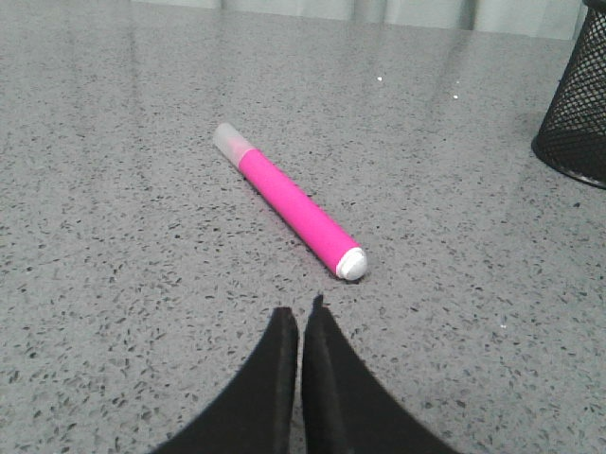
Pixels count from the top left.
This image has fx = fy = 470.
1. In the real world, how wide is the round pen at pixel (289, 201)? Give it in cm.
1.6 centimeters
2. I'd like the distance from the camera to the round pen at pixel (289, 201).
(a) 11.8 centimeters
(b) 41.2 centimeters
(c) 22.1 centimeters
(c)
